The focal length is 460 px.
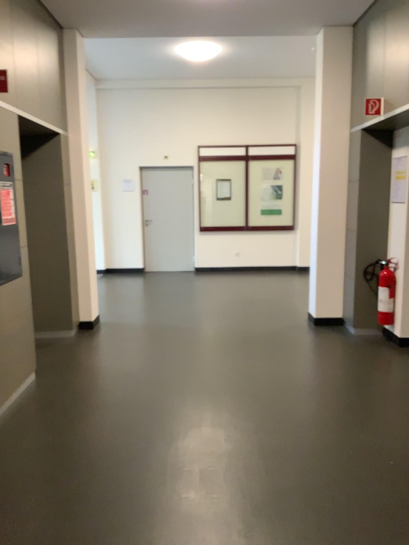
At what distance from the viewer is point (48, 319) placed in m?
4.62

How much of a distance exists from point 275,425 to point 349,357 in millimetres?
1486

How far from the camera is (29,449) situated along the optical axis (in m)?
2.65

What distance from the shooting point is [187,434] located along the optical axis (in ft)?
9.24

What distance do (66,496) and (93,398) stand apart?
1104mm

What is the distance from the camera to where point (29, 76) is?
378 centimetres

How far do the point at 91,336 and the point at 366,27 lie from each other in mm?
4006

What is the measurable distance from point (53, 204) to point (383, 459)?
367 centimetres

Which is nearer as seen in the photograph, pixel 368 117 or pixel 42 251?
pixel 368 117

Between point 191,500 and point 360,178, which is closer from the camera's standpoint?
point 191,500

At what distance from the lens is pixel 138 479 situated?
2377 mm

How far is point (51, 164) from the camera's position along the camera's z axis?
4.58m

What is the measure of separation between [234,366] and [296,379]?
553 mm

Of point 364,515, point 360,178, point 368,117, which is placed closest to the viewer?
point 364,515

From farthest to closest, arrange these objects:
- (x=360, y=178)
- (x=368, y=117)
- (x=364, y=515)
(x=360, y=178) > (x=368, y=117) > (x=364, y=515)

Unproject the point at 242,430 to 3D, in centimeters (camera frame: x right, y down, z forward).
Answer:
(23, 99, 286)

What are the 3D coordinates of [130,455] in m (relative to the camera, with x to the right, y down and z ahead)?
(-0.43, 1.04, 2.59)

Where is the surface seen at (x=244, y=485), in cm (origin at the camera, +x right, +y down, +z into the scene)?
(20, 109, 232)

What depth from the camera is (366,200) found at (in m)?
4.57

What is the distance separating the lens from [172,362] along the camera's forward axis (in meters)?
4.04

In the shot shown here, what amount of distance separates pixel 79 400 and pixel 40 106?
2.54 metres

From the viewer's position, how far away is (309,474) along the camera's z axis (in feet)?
7.89
